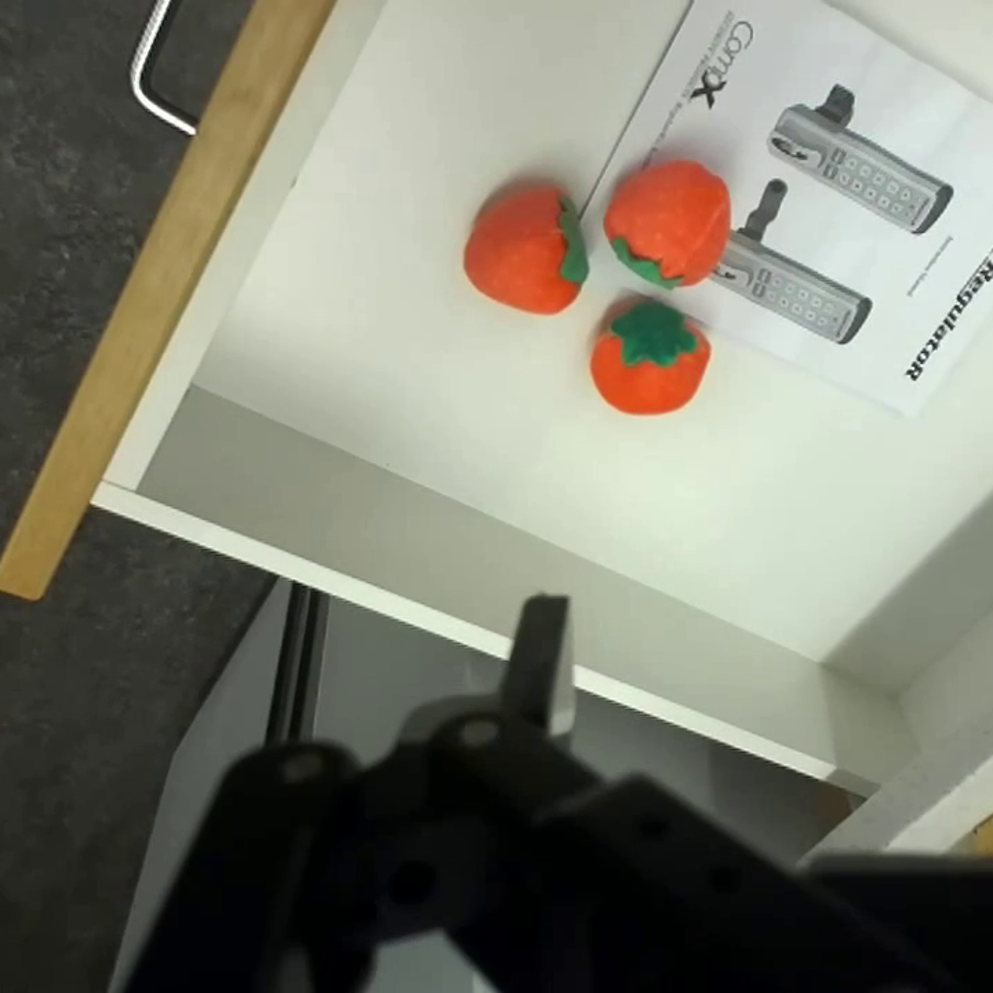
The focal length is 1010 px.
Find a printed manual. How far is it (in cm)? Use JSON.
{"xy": [971, 181], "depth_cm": 46.7}
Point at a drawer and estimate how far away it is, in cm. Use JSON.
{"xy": [753, 510], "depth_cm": 56.8}
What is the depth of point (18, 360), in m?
1.20
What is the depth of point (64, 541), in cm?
38.3
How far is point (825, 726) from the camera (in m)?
0.59
